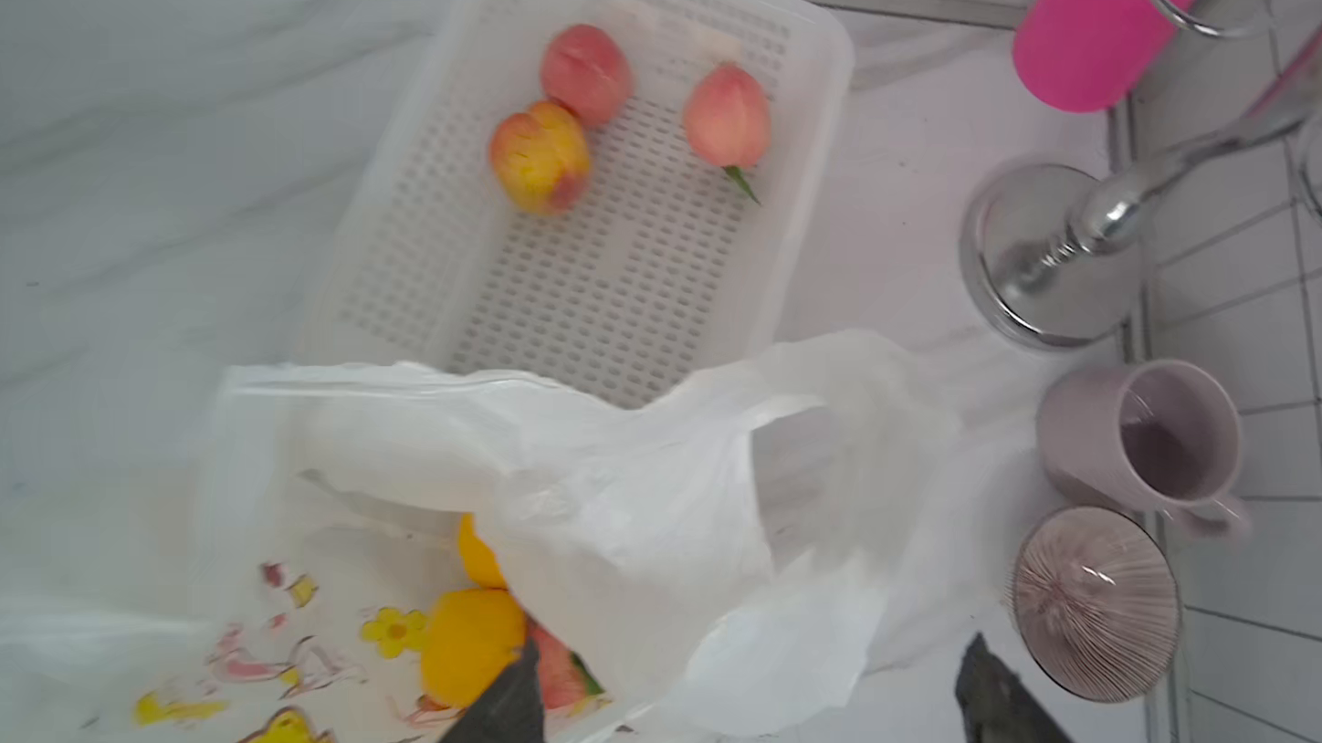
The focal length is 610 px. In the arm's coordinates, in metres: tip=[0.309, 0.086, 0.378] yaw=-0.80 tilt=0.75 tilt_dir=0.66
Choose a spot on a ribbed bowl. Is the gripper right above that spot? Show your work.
Ribbed bowl: at (1096, 602)
Spot straight below the gripper: (698, 568)
Offset right in the image ≈ 0.275 m
Offset up in the image ≈ -0.019 m
Image right, in the arm's axes = (cos(yaw), sin(yaw)) = (cos(-0.80), sin(-0.80)) = (0.697, -0.717)
Image up, in the arm's axes = (-sin(yaw), cos(yaw)) = (0.717, 0.697)
Move = offset right × image right + offset up × image up = 0.275 × (0.697, -0.717) + (-0.019) × (0.717, 0.697) = (0.178, -0.210) m
New position = tip + move = (0.309, 0.086) + (0.178, -0.210) = (0.487, -0.124) m
Length of the move = √(0.178² + (-0.210)²) = 0.275 m
Lined up (within 0.02 m)? 0.275 ≥ 0.02, so no
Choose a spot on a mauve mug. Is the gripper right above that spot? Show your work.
Mauve mug: at (1148, 442)
Spot straight below the gripper: (698, 568)
Offset right in the image ≈ 0.317 m
Offset up in the image ≈ 0.082 m
Image right, in the arm's axes = (cos(yaw), sin(yaw)) = (cos(-0.80), sin(-0.80)) = (0.697, -0.717)
Image up, in the arm's axes = (-sin(yaw), cos(yaw)) = (0.717, 0.697)
Move = offset right × image right + offset up × image up = 0.317 × (0.697, -0.717) + 0.082 × (0.717, 0.697) = (0.280, -0.170) m
New position = tip + move = (0.309, 0.086) + (0.280, -0.170) = (0.589, -0.084) m
Length of the move = √(0.280² + (-0.170)²) = 0.328 m
Lined up (within 0.02 m)? 0.328 ≥ 0.02, so no
